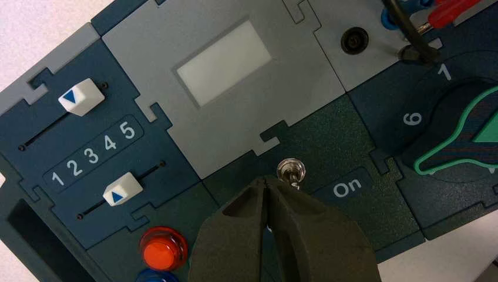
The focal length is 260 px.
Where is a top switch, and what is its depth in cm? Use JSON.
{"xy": [291, 170], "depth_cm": 15.1}
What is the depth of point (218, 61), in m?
0.140
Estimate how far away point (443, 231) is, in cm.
15.6
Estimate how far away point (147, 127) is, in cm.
15.1
